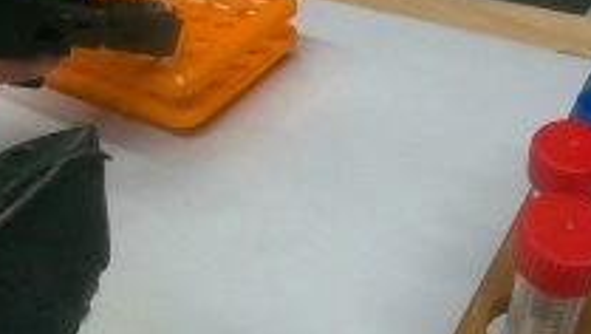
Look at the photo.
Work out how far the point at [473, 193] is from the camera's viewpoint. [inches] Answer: Approximately 12.7 inches
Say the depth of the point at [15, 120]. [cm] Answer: Approximately 42.5 centimeters
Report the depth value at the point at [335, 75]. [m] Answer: Approximately 0.423 meters
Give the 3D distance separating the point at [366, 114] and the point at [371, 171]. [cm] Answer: Approximately 5.5 centimeters
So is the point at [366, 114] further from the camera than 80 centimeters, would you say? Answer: No
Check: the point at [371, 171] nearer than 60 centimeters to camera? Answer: Yes
